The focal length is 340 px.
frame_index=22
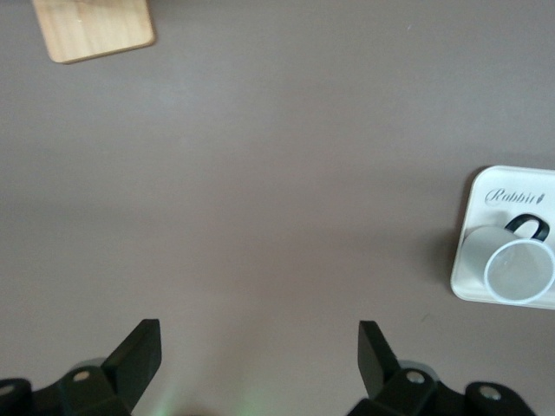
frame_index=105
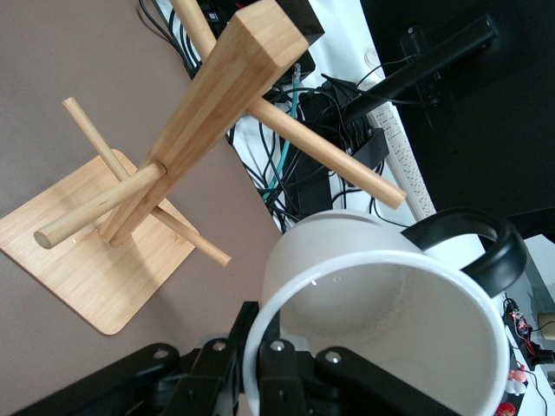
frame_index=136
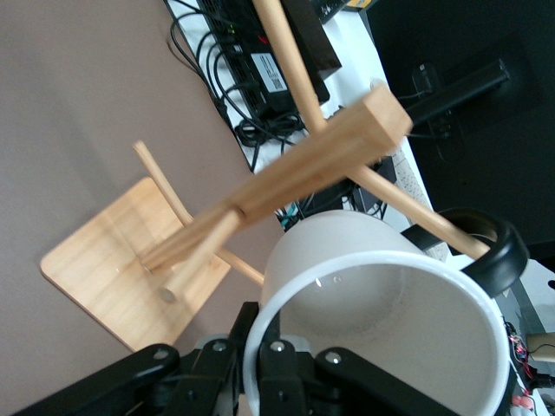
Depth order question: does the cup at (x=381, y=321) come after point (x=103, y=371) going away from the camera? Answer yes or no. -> yes
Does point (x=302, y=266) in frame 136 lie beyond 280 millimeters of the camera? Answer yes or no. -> no
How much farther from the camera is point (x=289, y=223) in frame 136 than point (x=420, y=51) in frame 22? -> 100 millimeters
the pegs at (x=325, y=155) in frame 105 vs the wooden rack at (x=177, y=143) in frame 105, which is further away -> the wooden rack
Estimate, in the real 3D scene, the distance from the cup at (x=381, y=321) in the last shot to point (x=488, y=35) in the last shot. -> 572 millimeters
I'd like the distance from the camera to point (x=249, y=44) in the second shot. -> 122 millimeters
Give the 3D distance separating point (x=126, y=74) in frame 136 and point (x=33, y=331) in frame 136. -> 335 millimeters
